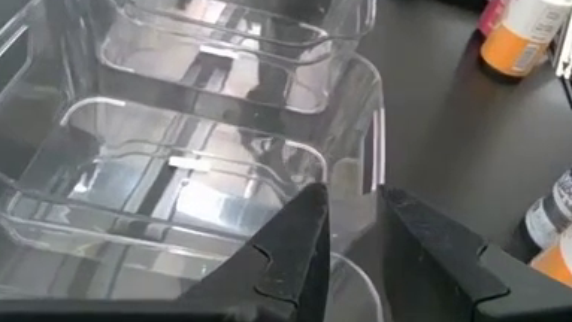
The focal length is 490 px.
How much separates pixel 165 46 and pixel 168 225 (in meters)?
0.199

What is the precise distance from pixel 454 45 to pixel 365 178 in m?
0.362

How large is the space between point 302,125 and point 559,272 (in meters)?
0.241

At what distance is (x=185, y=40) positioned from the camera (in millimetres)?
490

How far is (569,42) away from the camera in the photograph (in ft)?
2.025

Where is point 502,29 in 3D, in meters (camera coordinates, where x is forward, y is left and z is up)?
(0.552, -0.258, 0.157)

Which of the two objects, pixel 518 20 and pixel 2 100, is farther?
pixel 518 20

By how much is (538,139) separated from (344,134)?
0.249 metres

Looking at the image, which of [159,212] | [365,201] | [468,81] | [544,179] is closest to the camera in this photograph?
[365,201]

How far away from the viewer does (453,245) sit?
0.243 feet

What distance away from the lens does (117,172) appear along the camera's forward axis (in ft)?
1.267

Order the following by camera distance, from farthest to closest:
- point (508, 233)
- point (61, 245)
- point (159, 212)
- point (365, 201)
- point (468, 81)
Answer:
point (468, 81)
point (508, 233)
point (159, 212)
point (61, 245)
point (365, 201)

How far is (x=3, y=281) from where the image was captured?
31.6 cm

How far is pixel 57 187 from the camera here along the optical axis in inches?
14.51

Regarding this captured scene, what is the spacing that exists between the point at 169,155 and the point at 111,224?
0.074m

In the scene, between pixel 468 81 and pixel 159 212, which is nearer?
pixel 159 212

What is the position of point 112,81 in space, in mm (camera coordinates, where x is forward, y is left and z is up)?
(434, 153, 72)

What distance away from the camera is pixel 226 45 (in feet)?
1.635

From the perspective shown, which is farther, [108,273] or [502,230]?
[502,230]

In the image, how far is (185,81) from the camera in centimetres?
45.8

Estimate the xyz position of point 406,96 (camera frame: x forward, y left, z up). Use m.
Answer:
(0.516, -0.132, 0.071)

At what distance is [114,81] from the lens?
0.435 meters

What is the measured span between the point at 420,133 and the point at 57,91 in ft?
1.089
